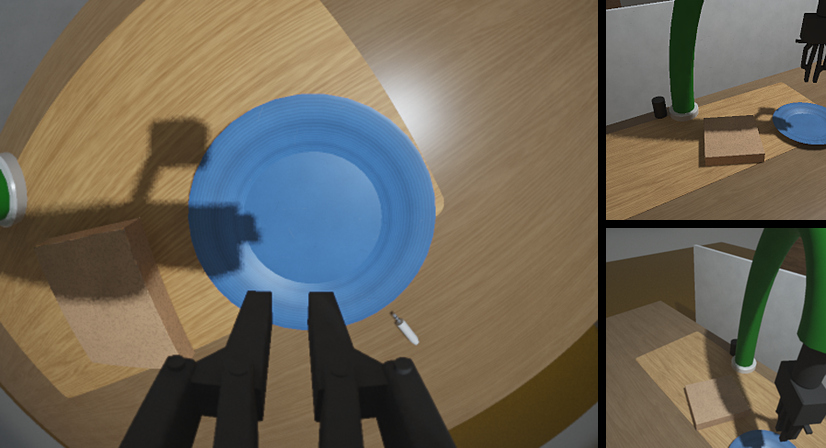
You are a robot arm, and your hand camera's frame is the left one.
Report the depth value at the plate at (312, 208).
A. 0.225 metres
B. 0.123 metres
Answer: A.
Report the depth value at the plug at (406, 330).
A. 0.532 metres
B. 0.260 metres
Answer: B.
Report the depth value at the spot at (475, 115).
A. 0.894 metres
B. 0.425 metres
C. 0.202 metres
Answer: C.
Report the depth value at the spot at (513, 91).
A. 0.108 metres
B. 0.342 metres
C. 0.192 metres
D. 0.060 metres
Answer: C.
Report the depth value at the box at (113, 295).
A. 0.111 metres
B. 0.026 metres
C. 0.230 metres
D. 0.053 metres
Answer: C.
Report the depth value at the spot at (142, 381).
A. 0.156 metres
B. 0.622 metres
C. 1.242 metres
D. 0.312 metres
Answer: D.
